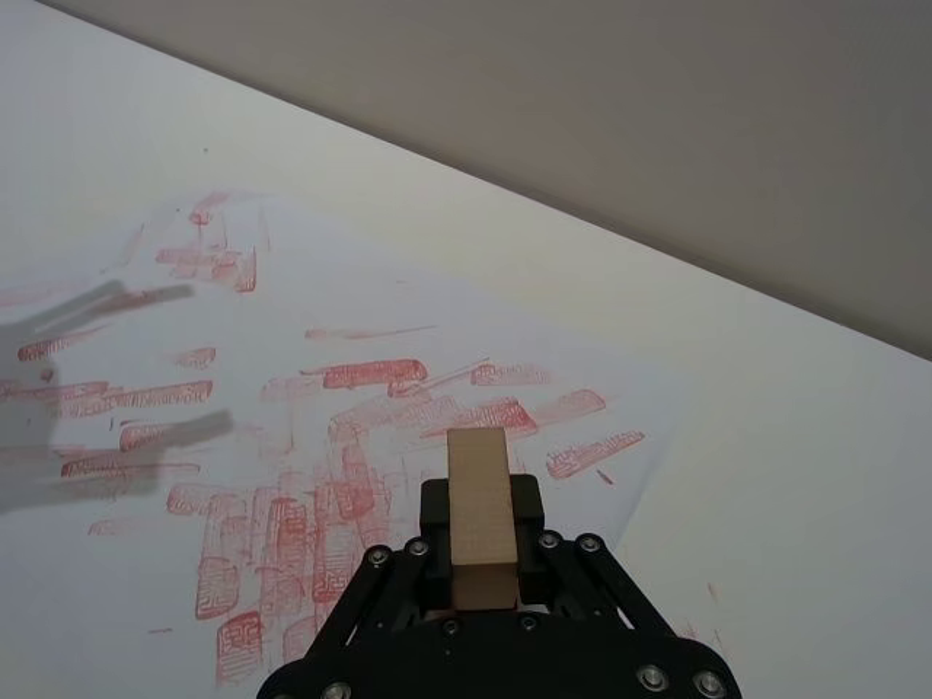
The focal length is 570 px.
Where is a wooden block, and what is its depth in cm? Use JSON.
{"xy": [484, 546], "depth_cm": 14.5}
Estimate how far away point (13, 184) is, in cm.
32.2
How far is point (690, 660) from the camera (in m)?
0.100
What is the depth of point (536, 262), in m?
0.295
